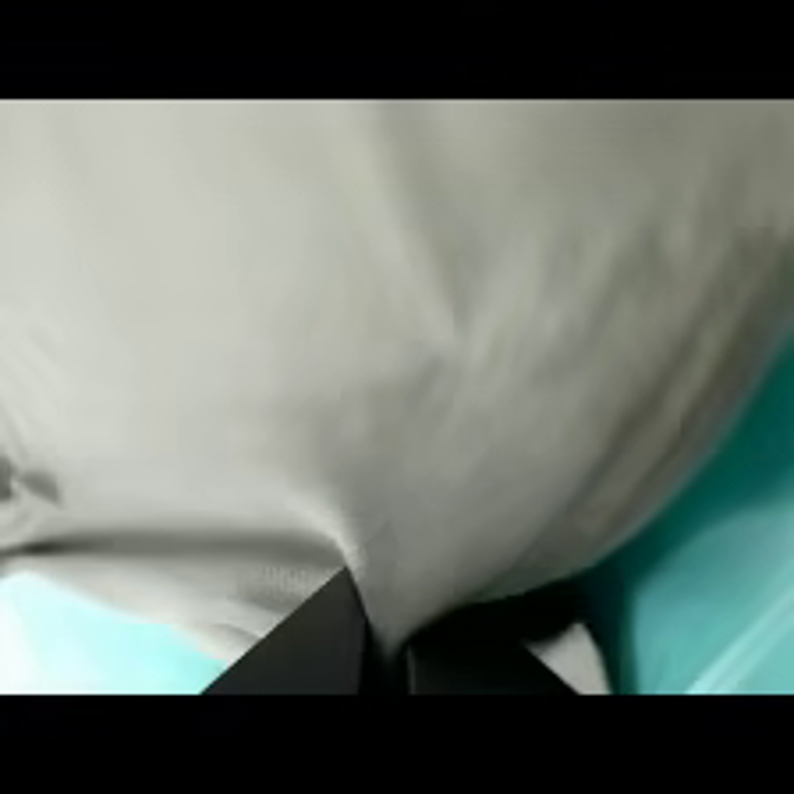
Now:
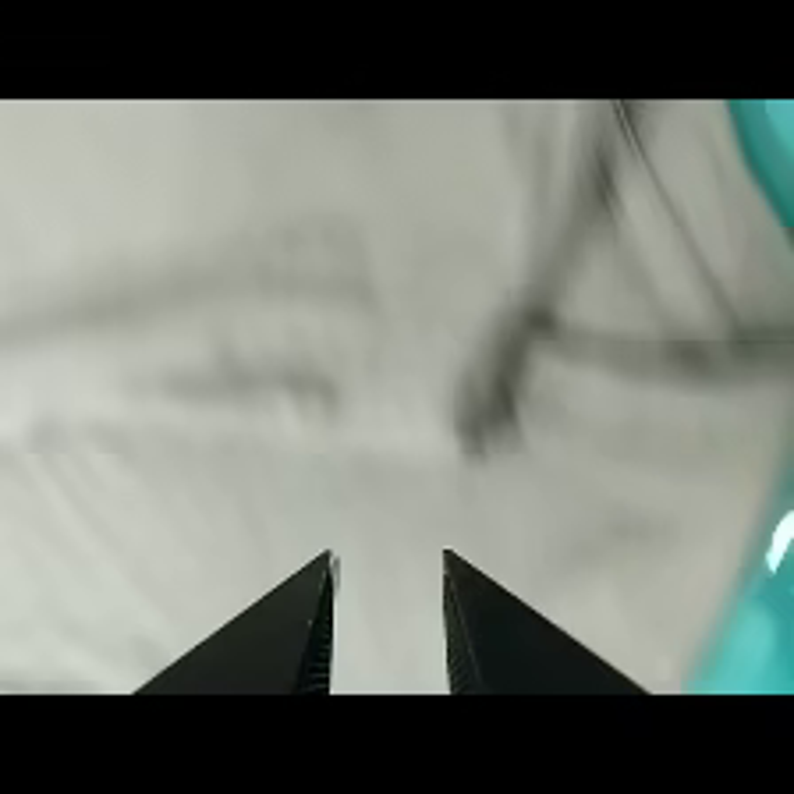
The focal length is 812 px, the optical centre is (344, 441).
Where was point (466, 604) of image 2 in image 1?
on the gripper
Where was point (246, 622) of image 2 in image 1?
on the gripper
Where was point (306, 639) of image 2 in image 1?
on the gripper
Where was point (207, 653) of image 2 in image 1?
on the gripper
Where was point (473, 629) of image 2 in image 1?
on the gripper
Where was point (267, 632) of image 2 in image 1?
on the gripper
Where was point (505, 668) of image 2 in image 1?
on the gripper
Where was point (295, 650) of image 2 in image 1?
on the gripper
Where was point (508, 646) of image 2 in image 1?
on the gripper
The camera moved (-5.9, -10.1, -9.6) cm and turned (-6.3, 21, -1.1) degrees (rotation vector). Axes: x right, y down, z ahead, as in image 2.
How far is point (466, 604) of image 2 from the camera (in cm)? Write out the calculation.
Same point in image 1: it moves with the camera, so can't triangulate
Estimated depth ≈ 16.2 cm
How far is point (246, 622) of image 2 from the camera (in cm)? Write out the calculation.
Same point in image 1: it moves with the camera, so can't triangulate
Estimated depth ≈ 15.4 cm
